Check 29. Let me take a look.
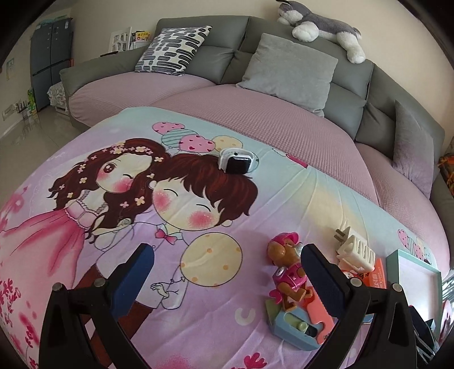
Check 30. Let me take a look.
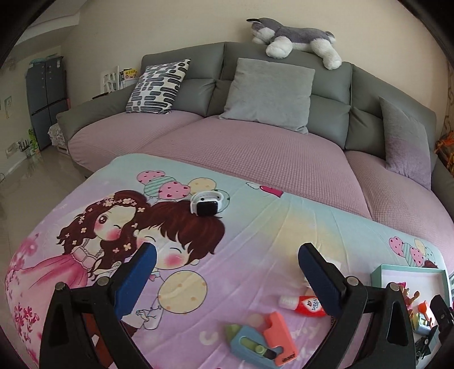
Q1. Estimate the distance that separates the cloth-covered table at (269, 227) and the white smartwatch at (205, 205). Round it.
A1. 11 cm.

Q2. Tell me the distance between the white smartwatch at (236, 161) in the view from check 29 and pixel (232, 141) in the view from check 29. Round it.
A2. 9 cm.

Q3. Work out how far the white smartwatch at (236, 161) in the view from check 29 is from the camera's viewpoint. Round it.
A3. 25 cm.

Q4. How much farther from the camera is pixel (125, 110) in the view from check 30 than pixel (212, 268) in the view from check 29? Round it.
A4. 83 cm.

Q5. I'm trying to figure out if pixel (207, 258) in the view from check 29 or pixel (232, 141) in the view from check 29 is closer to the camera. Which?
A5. Pixel (207, 258) in the view from check 29.

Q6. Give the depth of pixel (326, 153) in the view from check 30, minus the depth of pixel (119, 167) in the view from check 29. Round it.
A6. 33 cm.

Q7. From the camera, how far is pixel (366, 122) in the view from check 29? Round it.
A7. 63 cm.

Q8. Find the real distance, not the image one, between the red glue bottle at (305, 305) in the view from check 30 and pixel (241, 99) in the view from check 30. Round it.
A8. 77 cm.

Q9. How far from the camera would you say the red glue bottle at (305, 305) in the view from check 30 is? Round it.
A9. 17 cm.

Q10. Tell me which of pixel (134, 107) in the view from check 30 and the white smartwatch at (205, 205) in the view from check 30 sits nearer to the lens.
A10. The white smartwatch at (205, 205) in the view from check 30.

